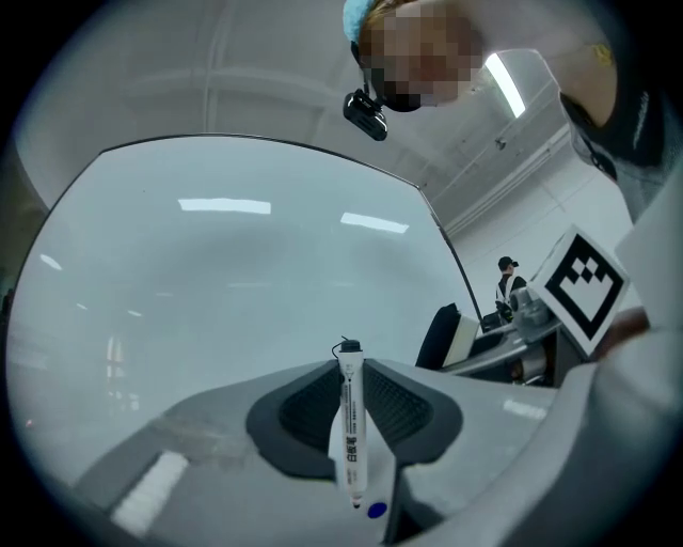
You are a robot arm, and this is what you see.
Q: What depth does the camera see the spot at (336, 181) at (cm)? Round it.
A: 34 cm
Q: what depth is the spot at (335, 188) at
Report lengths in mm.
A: 322 mm
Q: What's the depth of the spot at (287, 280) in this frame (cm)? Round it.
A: 21 cm
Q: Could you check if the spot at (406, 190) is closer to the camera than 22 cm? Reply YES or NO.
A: NO
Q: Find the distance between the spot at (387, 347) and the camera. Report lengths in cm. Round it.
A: 23 cm
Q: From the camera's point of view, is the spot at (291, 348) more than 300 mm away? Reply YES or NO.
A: NO
